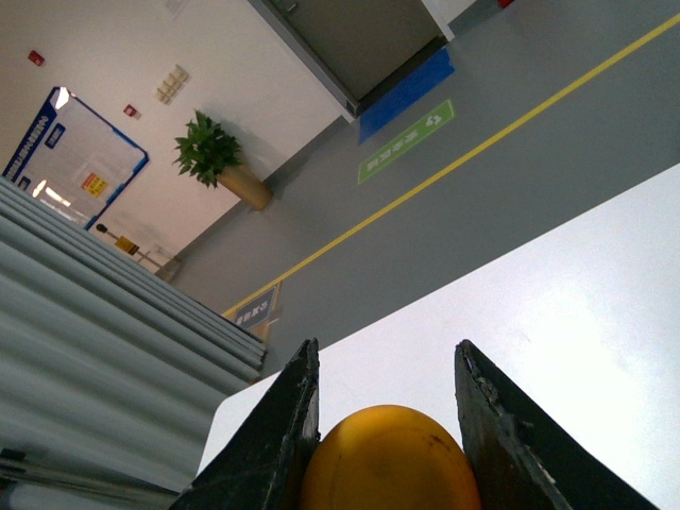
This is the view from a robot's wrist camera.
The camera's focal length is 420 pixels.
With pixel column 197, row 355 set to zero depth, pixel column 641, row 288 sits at -1618 mm.
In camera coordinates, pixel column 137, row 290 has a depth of 1956 mm.
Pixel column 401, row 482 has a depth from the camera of 72 mm.
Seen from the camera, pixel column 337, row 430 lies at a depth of 80 mm.
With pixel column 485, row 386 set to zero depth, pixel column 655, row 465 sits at 228 mm.
